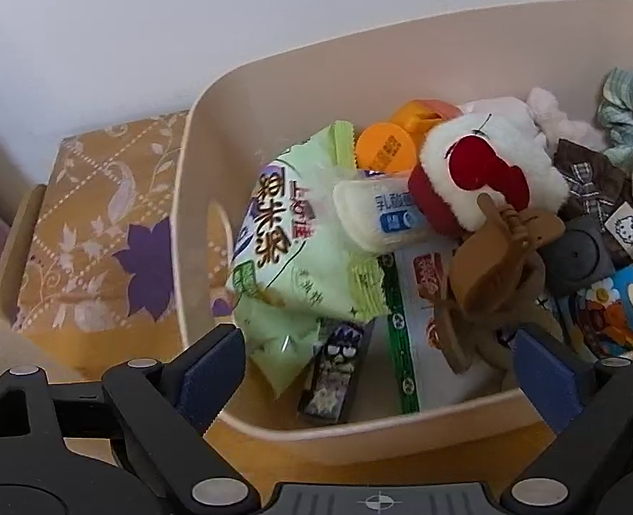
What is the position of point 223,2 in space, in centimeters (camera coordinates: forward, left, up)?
(37.5, 7.5, 19.0)

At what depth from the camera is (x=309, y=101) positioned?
292mm

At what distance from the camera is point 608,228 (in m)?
0.229

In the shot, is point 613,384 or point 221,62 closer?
point 613,384

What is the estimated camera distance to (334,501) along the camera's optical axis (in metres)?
0.064

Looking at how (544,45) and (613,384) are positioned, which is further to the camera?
(544,45)

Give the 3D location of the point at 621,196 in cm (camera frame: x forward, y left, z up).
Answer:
(23.5, -14.8, 2.8)

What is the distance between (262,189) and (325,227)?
38 mm

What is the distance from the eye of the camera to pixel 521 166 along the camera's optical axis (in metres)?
0.185

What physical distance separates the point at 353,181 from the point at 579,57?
0.175 meters

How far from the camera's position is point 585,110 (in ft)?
0.980

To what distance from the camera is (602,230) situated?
0.748 ft

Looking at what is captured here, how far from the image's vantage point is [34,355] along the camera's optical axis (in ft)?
0.784

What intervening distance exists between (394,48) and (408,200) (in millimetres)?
111

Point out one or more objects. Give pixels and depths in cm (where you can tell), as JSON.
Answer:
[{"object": "small black cartoon-printed packet", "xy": [331, 375], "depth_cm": 23.3}, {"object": "beige bin", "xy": [499, 15]}, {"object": "green snack bag", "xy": [295, 251], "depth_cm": 21.7}, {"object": "orange container", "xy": [386, 145]}, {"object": "floral yellow box", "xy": [106, 231], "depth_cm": 37.8}, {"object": "red bow", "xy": [483, 173], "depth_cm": 17.8}]

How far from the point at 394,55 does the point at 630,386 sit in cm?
23.8

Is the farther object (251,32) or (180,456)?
(251,32)

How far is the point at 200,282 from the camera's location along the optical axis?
0.228 m
